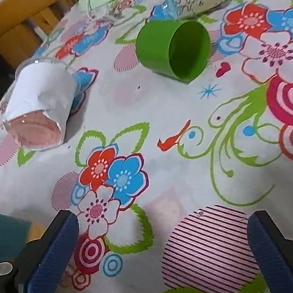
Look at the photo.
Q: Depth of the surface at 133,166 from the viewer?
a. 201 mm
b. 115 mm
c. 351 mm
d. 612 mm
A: a
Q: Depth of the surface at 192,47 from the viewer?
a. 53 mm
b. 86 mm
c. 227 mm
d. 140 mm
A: c
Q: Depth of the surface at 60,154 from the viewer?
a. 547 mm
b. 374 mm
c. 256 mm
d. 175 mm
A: c
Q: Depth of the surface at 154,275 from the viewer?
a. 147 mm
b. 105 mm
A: a
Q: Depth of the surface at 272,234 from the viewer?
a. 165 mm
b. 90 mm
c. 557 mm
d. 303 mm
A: b
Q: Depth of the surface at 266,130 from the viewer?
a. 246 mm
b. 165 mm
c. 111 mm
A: b
